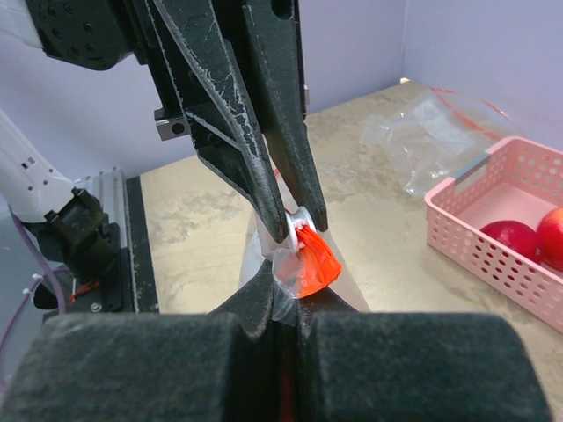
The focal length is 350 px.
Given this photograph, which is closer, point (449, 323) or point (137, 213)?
point (449, 323)

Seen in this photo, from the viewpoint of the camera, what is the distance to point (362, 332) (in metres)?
0.033

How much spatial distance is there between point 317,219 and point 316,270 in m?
0.022

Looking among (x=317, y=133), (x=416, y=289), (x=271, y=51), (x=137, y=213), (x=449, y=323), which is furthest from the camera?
(x=317, y=133)

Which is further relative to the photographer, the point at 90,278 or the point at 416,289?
the point at 90,278

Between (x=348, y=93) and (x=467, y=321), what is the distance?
910 millimetres

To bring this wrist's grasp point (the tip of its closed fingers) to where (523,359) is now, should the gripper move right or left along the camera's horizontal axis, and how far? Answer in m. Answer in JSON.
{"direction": "right", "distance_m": 0.023}

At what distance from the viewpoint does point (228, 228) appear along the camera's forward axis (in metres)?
0.591

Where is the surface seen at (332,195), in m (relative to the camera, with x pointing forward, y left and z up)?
(0.609, -0.079, 0.035)

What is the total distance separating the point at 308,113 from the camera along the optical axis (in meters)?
0.861

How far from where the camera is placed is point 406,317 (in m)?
0.034

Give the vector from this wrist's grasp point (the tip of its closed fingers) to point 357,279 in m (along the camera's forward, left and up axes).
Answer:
(0.328, -0.098, -0.072)

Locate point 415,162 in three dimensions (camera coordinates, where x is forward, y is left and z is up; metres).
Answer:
(0.635, -0.237, 0.099)

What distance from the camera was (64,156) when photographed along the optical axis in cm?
70.4

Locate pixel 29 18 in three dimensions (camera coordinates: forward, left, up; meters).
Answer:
(0.220, 0.166, 0.127)

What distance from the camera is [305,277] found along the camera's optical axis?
0.337ft

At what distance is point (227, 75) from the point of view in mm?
118

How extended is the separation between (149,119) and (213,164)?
25.26 inches

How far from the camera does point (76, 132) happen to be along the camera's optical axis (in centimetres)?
68.3

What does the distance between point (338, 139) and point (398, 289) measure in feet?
1.248

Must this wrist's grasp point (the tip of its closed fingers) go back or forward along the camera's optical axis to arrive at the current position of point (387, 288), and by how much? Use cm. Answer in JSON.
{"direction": "forward", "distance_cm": 31.0}

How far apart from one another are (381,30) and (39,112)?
0.749 meters

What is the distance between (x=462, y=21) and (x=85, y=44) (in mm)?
724

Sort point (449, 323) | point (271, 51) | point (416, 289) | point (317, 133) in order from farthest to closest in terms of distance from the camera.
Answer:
point (317, 133)
point (416, 289)
point (271, 51)
point (449, 323)

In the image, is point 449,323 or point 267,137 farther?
point 267,137

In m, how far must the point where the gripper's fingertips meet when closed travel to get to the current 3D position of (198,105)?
0.075

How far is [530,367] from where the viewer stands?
0.032 meters
